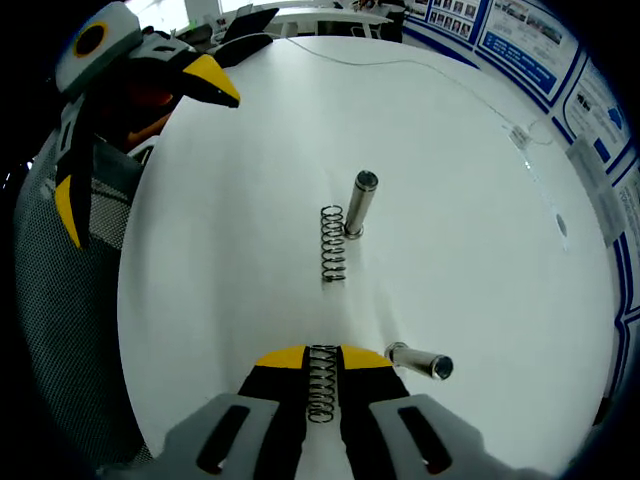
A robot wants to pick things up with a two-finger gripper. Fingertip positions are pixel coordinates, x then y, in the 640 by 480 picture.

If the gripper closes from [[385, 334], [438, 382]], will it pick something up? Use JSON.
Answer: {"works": true}

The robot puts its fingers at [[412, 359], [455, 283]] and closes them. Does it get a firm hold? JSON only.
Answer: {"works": false, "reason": "finger_hits_object"}

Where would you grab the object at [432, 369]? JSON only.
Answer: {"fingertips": [[412, 313], [414, 401]]}

